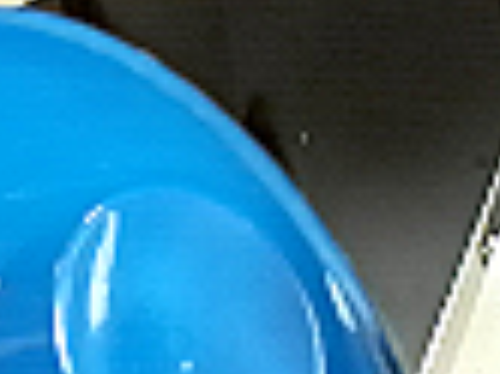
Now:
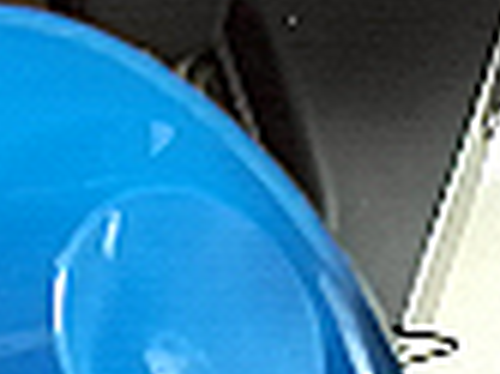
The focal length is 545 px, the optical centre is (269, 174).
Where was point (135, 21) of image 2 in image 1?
hidden
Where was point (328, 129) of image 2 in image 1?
hidden
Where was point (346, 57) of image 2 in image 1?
[350, 175]
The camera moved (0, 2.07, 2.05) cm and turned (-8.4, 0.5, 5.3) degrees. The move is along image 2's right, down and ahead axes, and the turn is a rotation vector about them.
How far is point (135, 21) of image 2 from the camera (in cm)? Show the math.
In image 1: hidden, so can't triangulate
Depth by eye ≈ 53.6 cm
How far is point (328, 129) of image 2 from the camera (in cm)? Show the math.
In image 1: hidden, so can't triangulate
Depth by eye ≈ 42.5 cm
